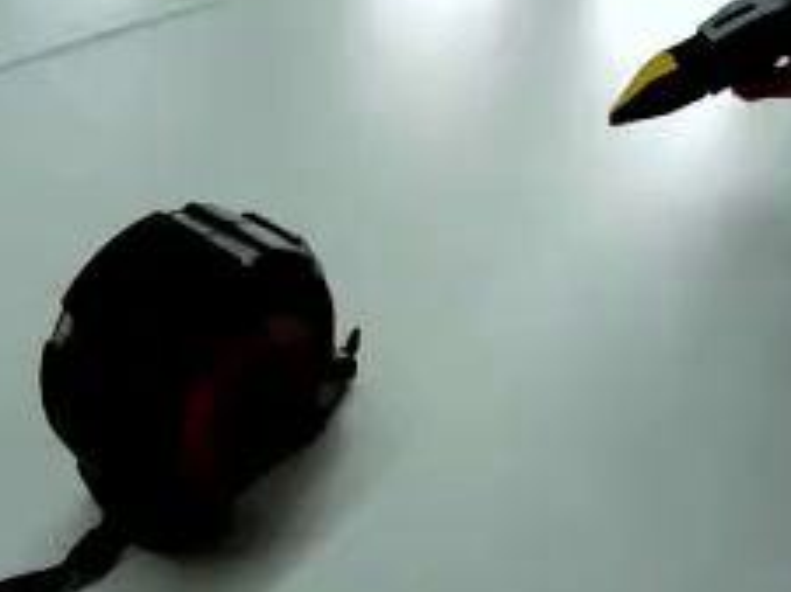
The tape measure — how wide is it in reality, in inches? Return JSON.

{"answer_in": 3}

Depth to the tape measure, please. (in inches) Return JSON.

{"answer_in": 7}

